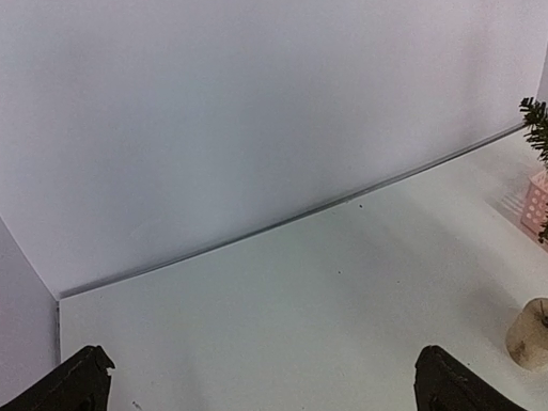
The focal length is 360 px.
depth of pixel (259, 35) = 398 mm
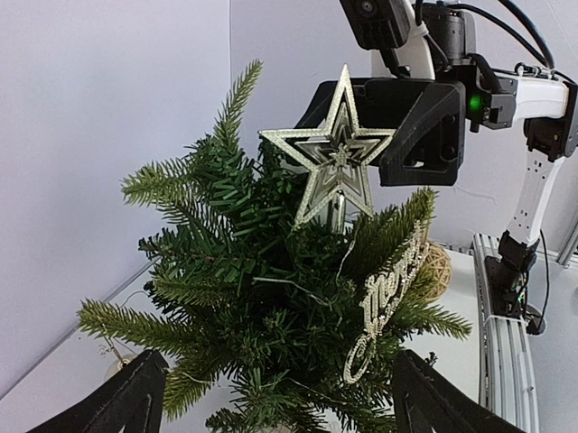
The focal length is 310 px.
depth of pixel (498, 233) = 709 mm
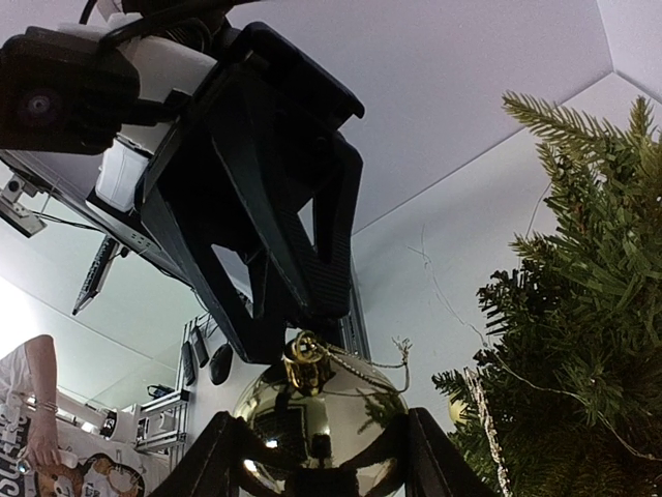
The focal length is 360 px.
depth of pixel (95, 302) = 1424 mm
